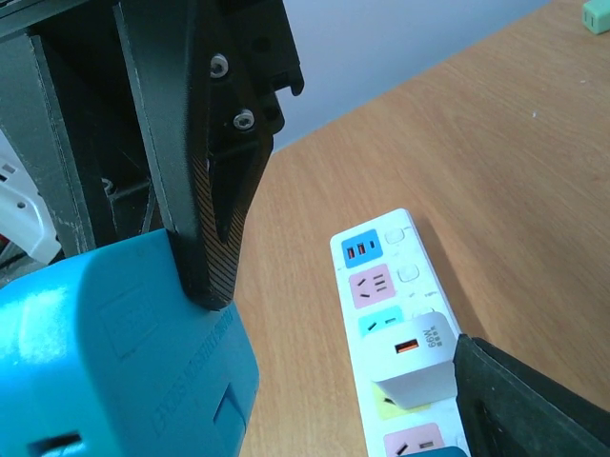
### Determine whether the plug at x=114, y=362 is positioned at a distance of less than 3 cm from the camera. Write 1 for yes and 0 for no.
0

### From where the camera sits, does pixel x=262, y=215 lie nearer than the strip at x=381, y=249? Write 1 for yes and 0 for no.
0

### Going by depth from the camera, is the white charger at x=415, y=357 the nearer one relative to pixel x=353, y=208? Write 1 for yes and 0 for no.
1

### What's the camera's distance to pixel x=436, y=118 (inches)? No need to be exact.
18 in

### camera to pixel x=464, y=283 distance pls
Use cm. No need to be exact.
30 cm

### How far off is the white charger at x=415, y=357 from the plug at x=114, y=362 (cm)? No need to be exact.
17 cm

